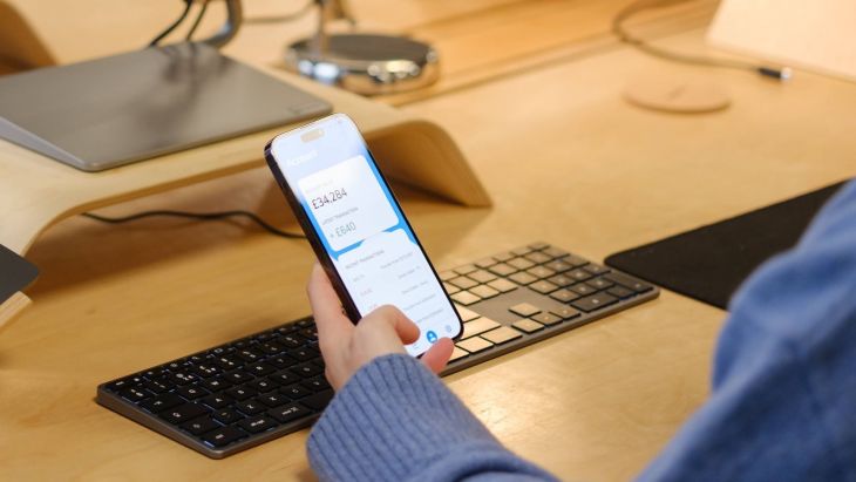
The distance between the lens and the black desk mat at (x=722, y=250) is 1.5 meters.
The image puts the smartphone at (x=359, y=226) at a depth of 1.3 meters.
Between the spot at pixel (x=658, y=389) and the spot at pixel (x=623, y=140), the one that comes first in depth is the spot at pixel (x=658, y=389).
The black wireless keyboard at (x=293, y=360) is at a depth of 1.3 meters.
From the viewpoint of this photo, the spot at pixel (x=626, y=365) is 1.3 meters away.
